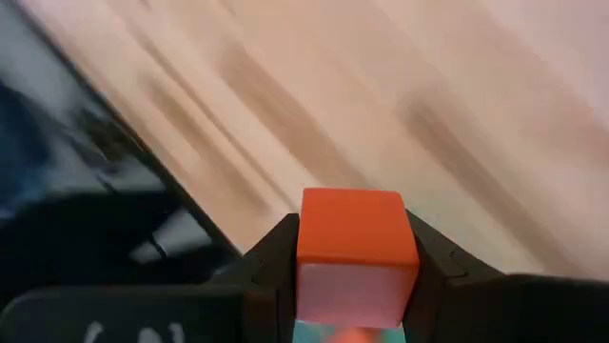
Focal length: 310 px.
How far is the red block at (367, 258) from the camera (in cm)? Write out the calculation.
True span ≈ 3.0 cm
Endpoints: (296, 256), (419, 260)
Span in pixels = sqrt((419 - 296)^2 + (260 - 256)^2) = 123 px
Depth = focal length * true span / span in pixels = 310 * 3.0 / 123 = 7.6 cm
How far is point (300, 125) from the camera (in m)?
0.28
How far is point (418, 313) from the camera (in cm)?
7.3
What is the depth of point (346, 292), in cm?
7.8
